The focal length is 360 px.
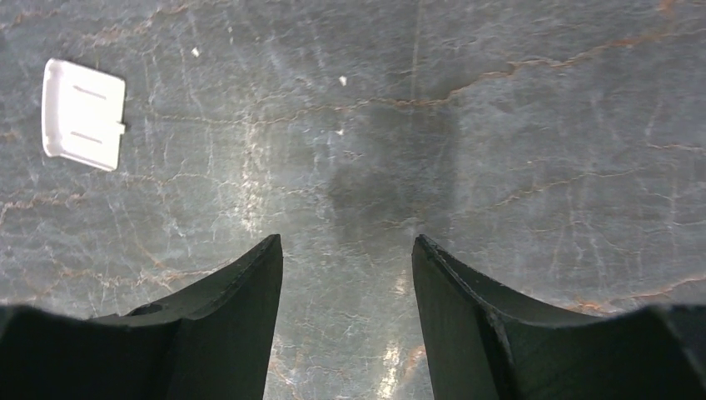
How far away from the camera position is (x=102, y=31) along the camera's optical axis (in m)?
0.172

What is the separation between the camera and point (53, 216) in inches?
8.03

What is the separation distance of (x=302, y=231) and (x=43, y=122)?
0.143 metres

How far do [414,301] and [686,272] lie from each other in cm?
13.7

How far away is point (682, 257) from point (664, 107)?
7.7 centimetres

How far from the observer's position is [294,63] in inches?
6.61

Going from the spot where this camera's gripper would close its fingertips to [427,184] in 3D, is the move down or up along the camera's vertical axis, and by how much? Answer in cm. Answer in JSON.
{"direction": "up", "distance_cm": 2.5}

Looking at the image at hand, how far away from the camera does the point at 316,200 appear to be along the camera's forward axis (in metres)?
0.187

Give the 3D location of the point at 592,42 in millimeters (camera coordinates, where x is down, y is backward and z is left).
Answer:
(-68, -154, -104)

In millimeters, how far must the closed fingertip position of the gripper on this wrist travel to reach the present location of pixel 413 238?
51

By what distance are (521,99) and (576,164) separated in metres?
0.042

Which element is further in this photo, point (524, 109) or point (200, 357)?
point (524, 109)

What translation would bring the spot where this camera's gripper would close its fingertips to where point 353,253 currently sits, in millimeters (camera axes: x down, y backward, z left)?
(11, -44, -3)

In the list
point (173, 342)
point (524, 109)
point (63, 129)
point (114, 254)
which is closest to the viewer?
point (173, 342)

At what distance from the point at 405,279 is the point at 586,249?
3.65 inches

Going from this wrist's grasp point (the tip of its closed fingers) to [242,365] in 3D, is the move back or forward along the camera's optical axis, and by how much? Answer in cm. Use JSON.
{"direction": "back", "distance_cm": 5.7}

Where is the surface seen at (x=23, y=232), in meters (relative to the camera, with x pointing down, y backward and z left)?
(0.019, -0.209, 0.192)

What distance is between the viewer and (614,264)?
0.182 metres

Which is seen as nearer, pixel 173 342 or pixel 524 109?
pixel 173 342

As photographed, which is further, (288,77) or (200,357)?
(288,77)

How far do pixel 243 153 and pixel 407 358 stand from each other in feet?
0.485

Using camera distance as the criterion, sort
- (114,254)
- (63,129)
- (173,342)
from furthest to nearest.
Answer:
(114,254)
(63,129)
(173,342)

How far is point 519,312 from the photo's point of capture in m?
0.072

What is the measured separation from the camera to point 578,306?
0.191 metres

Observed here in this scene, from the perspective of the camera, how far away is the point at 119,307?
8.60 inches

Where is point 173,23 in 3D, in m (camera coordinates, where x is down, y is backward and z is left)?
(-0.083, -0.168, 0.083)

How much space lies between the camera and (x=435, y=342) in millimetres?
109
